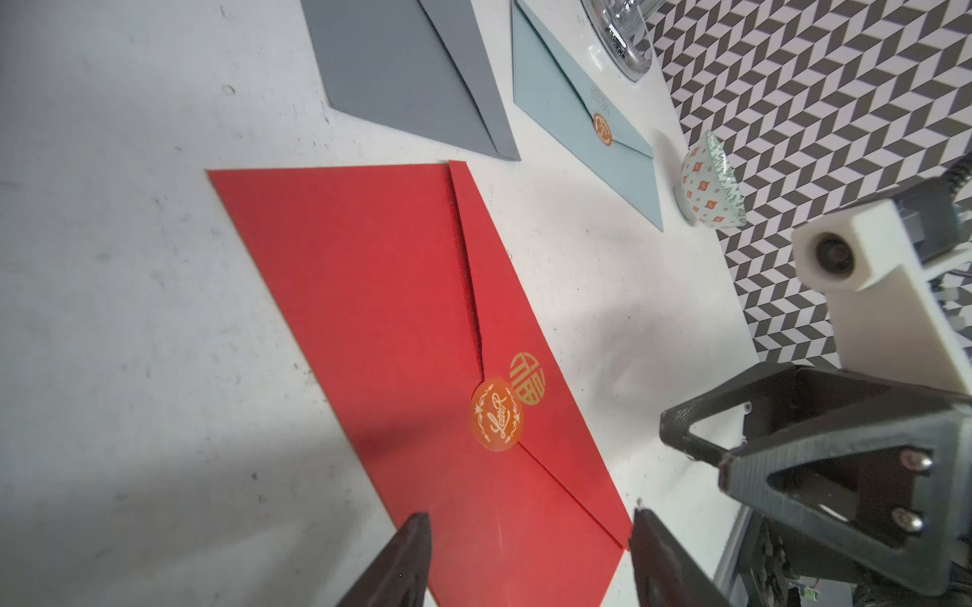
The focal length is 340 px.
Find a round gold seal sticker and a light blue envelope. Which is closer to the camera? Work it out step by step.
Round gold seal sticker: pixel (602, 127), depth ≈ 32.9 cm
Light blue envelope: pixel (555, 91), depth ≈ 28.3 cm
Compare the depths: 28.3 < 32.9
Closer: light blue envelope
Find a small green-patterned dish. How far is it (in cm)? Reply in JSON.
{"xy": [706, 192], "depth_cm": 40.0}
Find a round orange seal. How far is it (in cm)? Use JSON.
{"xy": [494, 407], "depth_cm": 15.9}
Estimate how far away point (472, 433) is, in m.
0.148
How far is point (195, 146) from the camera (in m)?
0.106
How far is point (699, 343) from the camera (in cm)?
37.0
